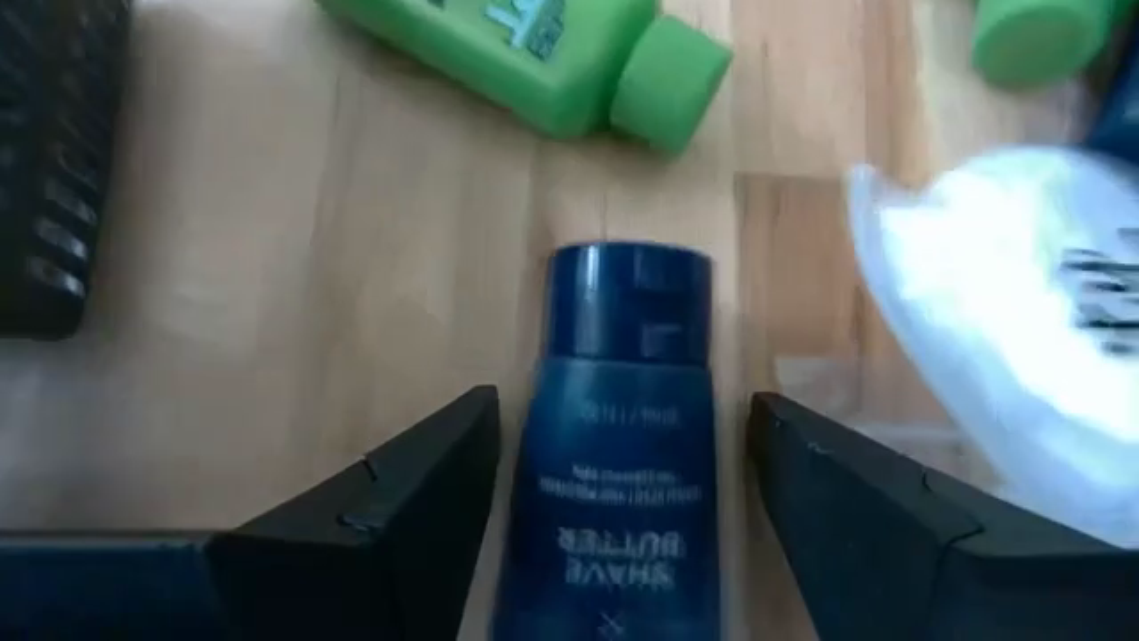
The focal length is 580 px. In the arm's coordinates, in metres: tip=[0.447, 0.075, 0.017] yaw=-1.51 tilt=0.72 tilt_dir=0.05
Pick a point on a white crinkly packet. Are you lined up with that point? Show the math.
White crinkly packet: pixel (1022, 305)
Going straight down, the gripper lands at: (626, 424)
Error right in the picture: about 0.055 m
Error up in the picture: about 0.010 m
Picture right, in the arm's axes = (cos(yaw), sin(yaw)) = (cos(-1.51), sin(-1.51)) = (0.061, -0.998)
Picture up, in the arm's axes = (-sin(yaw), cos(yaw)) = (0.998, 0.061)
Move = error right * picture right + error up * picture up = 0.055 * (0.061, -0.998) + 0.010 * (0.998, 0.061) = (0.013, -0.054) m
Target = tip + move = (0.447, 0.075) + (0.013, -0.054) = (0.460, 0.021) m
Distance to move = sqrt(0.013^2 + (-0.054)^2) = 0.056 m
Lined up (within 0.02 m)? 0.056 >= 0.02, so no
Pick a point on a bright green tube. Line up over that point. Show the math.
Bright green tube: pixel (533, 52)
Going straight down, the gripper lands at: (626, 424)
Error right in the picture: about -0.017 m
Error up in the picture: about 0.064 m
Picture right, in the arm's axes = (cos(yaw), sin(yaw)) = (cos(-1.51), sin(-1.51)) = (0.061, -0.998)
Picture up, in the arm's axes = (-sin(yaw), cos(yaw)) = (0.998, 0.061)
Move = error right * picture right + error up * picture up = -0.017 * (0.061, -0.998) + 0.064 * (0.998, 0.061) = (0.063, 0.021) m
Target = tip + move = (0.447, 0.075) + (0.063, 0.021) = (0.510, 0.096) m
Distance to move = sqrt(0.063^2 + 0.021^2) = 0.066 m
Lined up before moving (within 0.02 m)? 0.066 >= 0.02, so no
